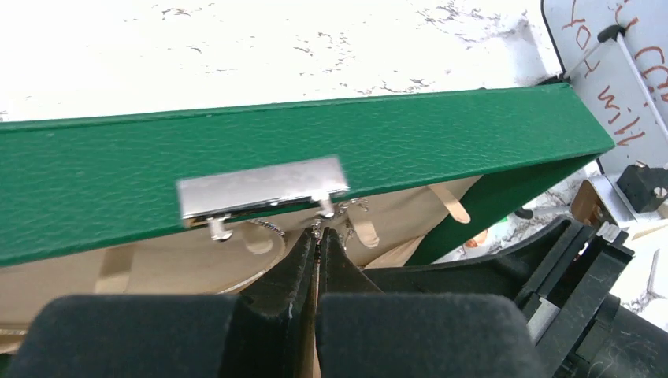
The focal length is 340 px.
Estimate the left/right move needed to align the gripper with the clasp. A rough figure will do.
=> left by 8 millimeters
What's the distance between the gripper's fingertips and the small hooks? A rough figure will do.
=> 80 millimeters
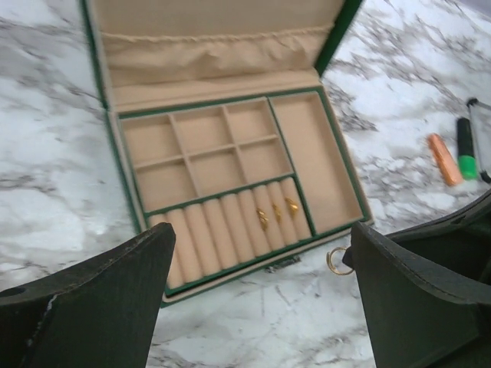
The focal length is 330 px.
Estimate the left/right move needed to align the gripper with the orange cylinder near (445, 159). A rough figure will do.
=> right by 262 millimeters
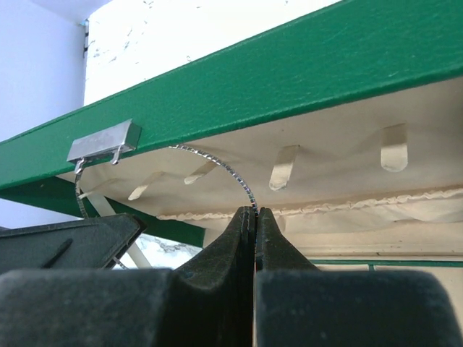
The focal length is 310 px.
Estimate the left/right move needed to align the gripper with the flat metal clasp. A rough figure will do.
=> left by 47 millimeters
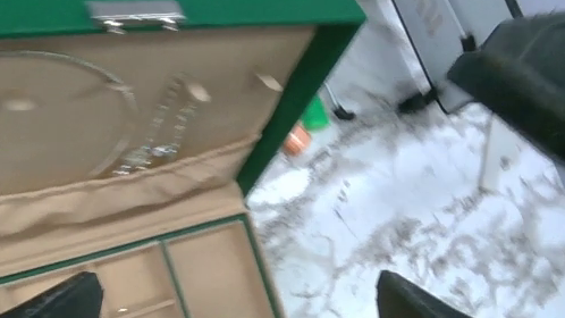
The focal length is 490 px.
Estimate the left/right move needed to align the gripper with the lid near (2, 3). A rough figure will do.
=> left by 75 millimeters
